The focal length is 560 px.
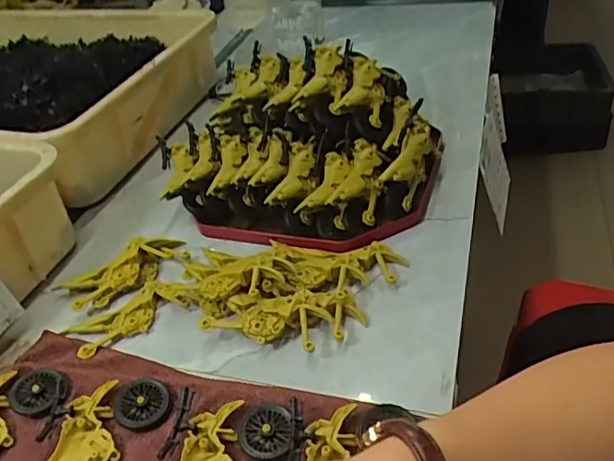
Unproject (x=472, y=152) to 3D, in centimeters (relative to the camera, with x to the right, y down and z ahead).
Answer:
(17.6, -8.3, 60.0)

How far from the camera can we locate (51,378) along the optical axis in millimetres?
409

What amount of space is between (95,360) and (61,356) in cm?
3.0

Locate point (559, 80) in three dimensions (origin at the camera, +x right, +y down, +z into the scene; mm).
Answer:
(815, -484, 1822)

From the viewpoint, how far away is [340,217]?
1.652 feet

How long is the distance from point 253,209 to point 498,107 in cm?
40.4

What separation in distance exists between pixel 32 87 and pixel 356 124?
41.6cm

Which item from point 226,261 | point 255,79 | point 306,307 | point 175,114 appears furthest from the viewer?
point 175,114

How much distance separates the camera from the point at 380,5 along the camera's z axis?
92.3cm

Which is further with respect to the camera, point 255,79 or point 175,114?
point 175,114

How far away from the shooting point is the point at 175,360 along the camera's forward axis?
16.92 inches

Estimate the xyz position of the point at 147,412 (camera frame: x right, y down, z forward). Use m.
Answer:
(-0.108, 0.123, 0.379)

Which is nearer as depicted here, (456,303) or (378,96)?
(456,303)

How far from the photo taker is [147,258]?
0.504 metres

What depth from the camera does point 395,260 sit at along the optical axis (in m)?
0.480

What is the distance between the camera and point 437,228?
20.34 inches

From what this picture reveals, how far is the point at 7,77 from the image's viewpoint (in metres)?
0.693

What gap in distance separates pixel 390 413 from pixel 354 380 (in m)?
0.041

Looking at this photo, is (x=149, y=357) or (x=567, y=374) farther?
(x=149, y=357)

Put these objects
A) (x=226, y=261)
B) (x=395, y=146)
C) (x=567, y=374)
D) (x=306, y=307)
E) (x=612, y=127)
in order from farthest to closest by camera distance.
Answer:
(x=612, y=127), (x=395, y=146), (x=226, y=261), (x=306, y=307), (x=567, y=374)

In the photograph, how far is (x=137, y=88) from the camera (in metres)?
0.598

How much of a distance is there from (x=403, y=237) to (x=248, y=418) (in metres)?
0.219

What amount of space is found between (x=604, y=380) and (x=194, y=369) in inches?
10.73
